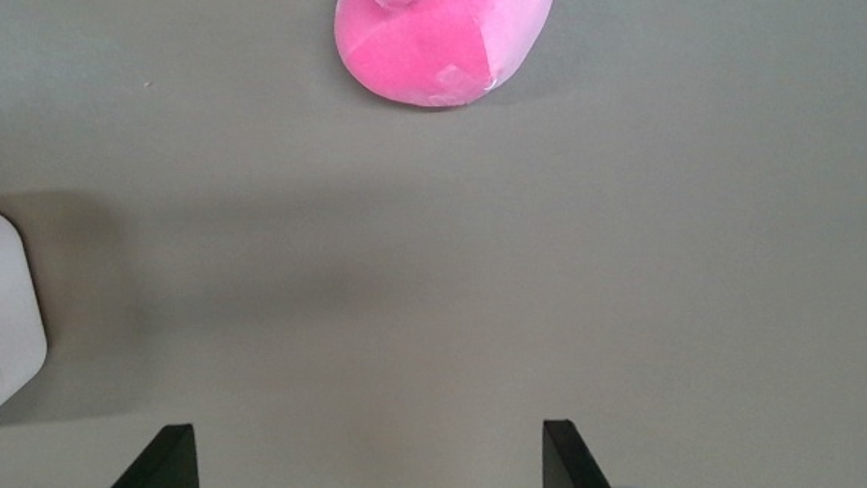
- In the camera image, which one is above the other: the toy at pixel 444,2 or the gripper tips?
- The toy at pixel 444,2.
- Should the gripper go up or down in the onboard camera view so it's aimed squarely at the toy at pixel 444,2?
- Up.
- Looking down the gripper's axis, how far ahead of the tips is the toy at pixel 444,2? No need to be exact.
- 285 mm.
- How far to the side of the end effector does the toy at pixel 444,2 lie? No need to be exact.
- Right by 39 mm.
